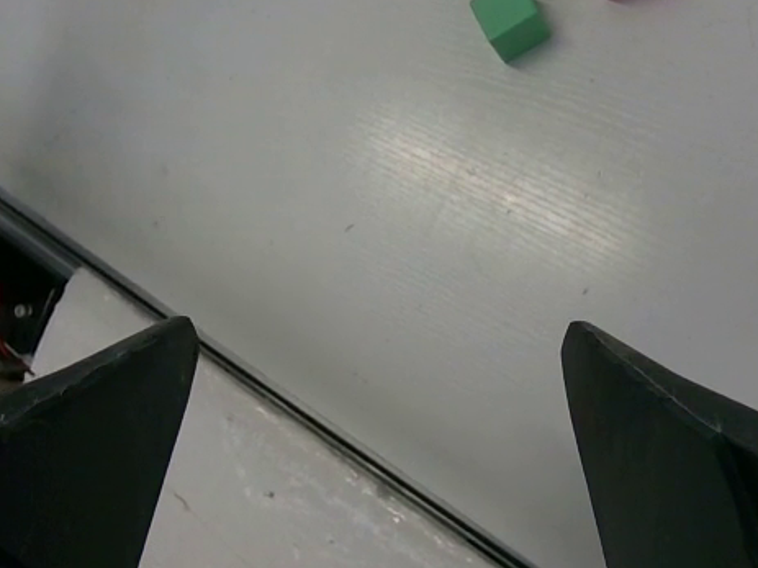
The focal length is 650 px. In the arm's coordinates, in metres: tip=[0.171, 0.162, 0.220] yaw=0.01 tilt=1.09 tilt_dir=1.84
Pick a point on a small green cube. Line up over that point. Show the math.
Small green cube: pixel (508, 15)
Going straight down, the gripper lands at: (565, 346)
Gap right in the image ≈ -0.016 m
Gap up in the image ≈ 0.172 m
Image right, in the arm's axes = (cos(yaw), sin(yaw)) = (cos(0.01), sin(0.01)) = (1.000, 0.010)
Image up, in the arm's axes = (-sin(yaw), cos(yaw)) = (-0.010, 1.000)
Move = gap right * image right + gap up * image up = -0.016 * (1.000, 0.010) + 0.172 * (-0.010, 1.000) = (-0.018, 0.172) m
Target = tip + move = (0.171, 0.162) + (-0.018, 0.172) = (0.153, 0.334) m
Length of the move = sqrt((-0.018)^2 + 0.172^2) = 0.173 m
Lined up already (within 0.02 m)? 0.173 >= 0.02, so no
